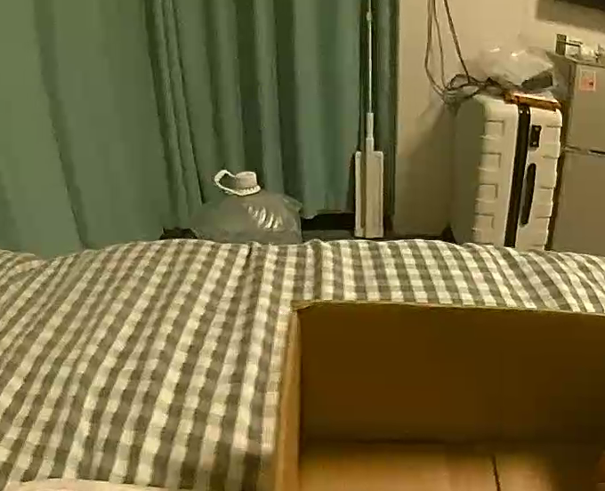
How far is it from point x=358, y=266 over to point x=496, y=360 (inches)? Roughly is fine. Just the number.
9
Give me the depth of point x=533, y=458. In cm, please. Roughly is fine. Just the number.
30
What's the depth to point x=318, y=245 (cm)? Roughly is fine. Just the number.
52
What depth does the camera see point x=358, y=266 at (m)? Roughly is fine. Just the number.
0.48
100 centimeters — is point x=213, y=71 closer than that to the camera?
No.
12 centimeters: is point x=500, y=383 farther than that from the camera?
Yes.
